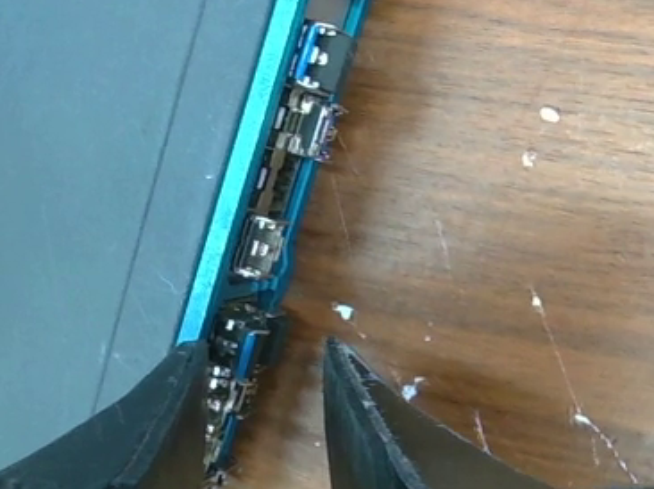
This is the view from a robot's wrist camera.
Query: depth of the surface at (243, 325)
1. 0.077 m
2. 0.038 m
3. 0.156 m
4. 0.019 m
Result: 3
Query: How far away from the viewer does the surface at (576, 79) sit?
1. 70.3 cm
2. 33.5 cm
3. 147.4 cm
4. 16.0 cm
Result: 4
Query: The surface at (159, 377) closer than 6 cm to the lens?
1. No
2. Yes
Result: 1
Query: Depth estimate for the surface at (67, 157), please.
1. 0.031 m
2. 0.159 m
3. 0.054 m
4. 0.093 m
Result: 2
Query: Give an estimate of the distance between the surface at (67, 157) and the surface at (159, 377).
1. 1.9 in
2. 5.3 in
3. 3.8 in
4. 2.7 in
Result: 4
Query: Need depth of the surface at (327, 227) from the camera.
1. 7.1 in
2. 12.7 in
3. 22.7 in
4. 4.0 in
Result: 1
